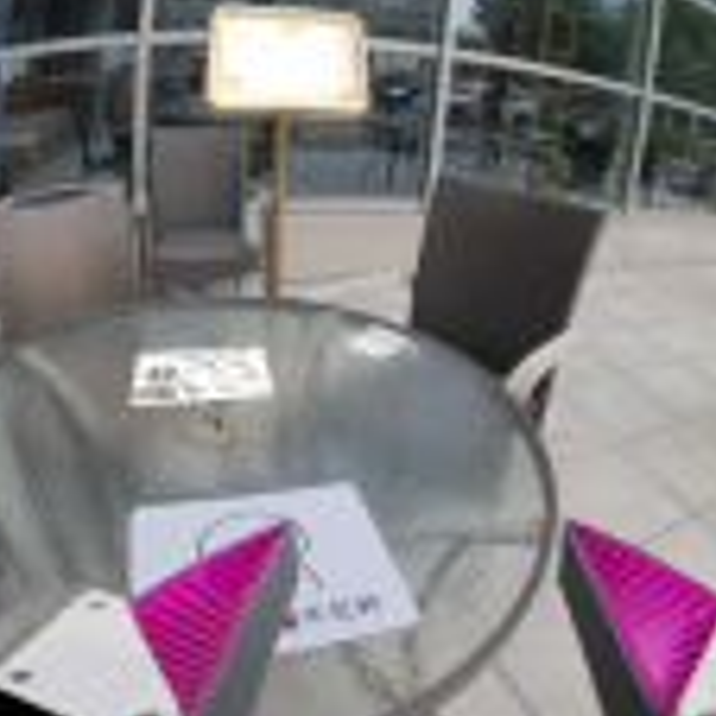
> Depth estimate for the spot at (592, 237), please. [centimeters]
137.4
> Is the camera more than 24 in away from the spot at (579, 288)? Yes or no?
yes
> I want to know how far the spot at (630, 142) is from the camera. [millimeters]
3606
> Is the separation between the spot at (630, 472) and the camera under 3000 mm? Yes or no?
yes
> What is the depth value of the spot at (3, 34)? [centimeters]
221.9
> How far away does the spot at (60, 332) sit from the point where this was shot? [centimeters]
94.4
